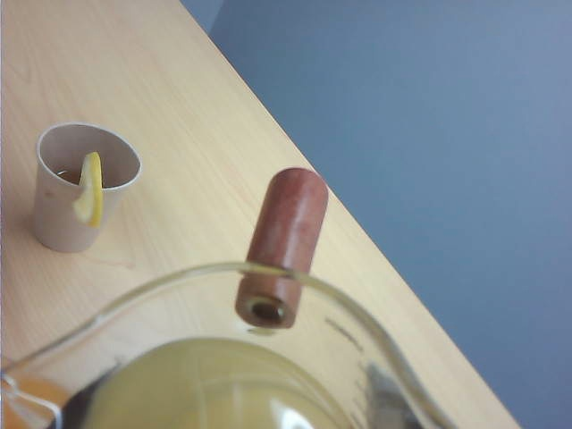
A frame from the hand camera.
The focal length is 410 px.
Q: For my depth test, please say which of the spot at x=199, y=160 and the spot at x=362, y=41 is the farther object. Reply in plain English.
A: My answer is the spot at x=362, y=41.
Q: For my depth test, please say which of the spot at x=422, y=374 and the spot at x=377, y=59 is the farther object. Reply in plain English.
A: My answer is the spot at x=377, y=59.
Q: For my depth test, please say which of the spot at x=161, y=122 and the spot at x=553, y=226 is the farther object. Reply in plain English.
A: My answer is the spot at x=553, y=226.
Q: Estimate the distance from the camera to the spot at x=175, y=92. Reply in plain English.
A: Roughly 0.620 m from the viewpoint.
